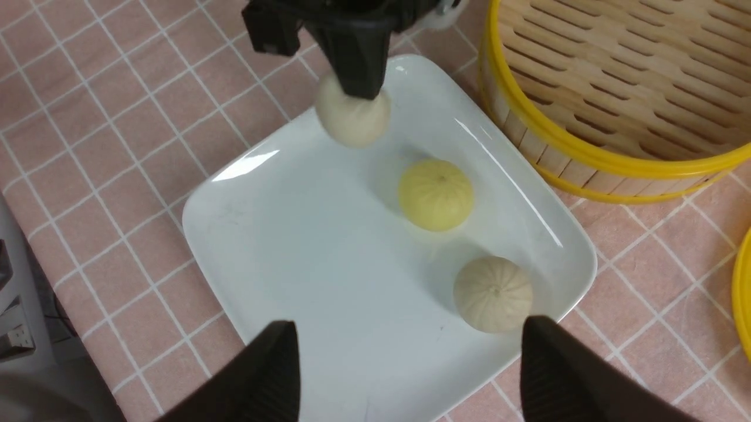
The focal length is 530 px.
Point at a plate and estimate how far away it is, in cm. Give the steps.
Pixel: (314, 257)
Endpoints: (294, 120), (483, 383)
Apparent size = √((483 − 294)² + (383 − 120)²) = 324 px
Physical size ≈ 24.9 cm
Distance from the camera = focal length × physical size / apparent size = 530 × 24.9 / 324 = 40.7 cm
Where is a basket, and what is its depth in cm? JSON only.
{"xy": [616, 75], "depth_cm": 41.2}
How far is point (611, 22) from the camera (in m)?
0.427
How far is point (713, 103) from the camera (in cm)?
39.8
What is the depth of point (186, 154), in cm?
45.0
